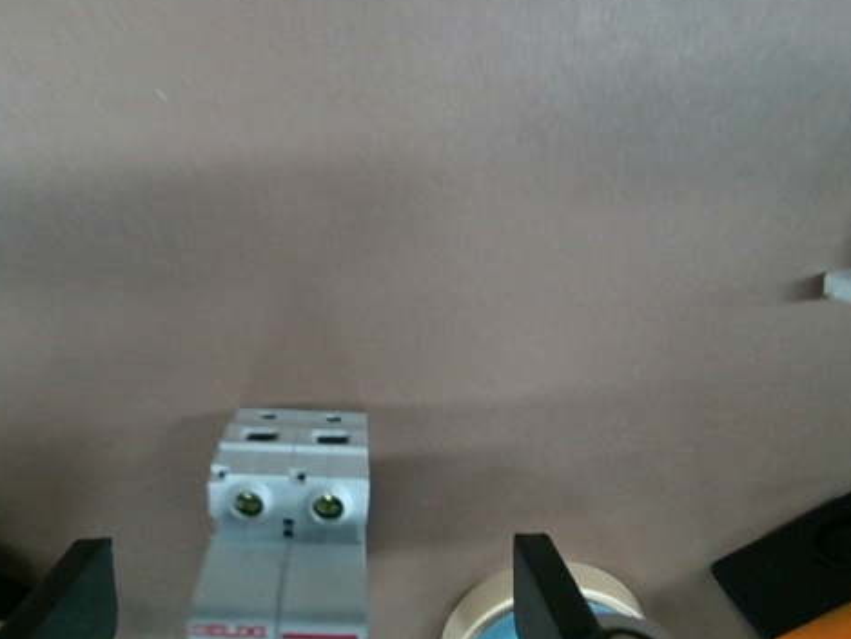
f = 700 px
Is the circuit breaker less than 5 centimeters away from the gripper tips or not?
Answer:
yes
